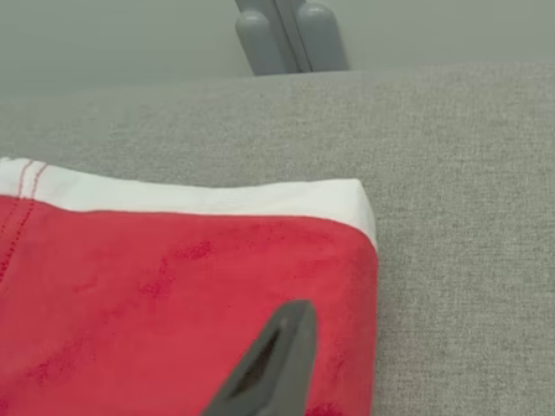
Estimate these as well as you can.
Operator: So how far away from us is point (119, 10) in this picture (cm)? Just the number.
Robot: 72.3
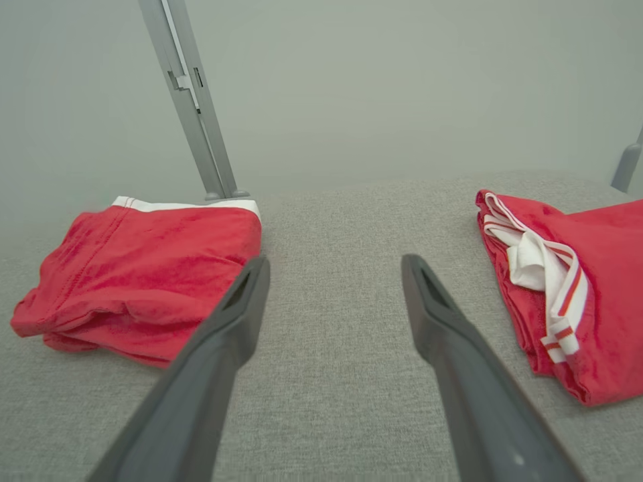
Operator: So how far away from us is point (396, 453) in this picture (cm)? Just the number.
Robot: 16.6
